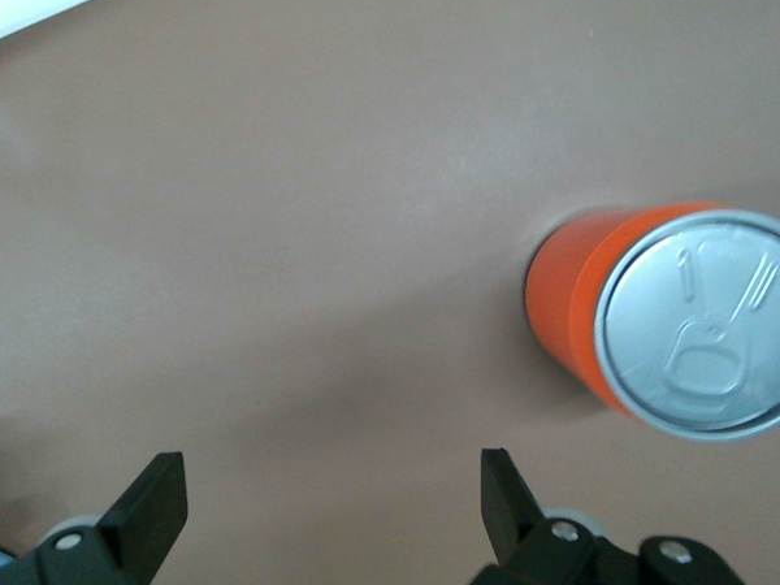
Prompt: What three-part shift, in the hand's frame, reaches the can at <676, 319>?
Response: 10 inches right, 0 inches up, 8 inches forward

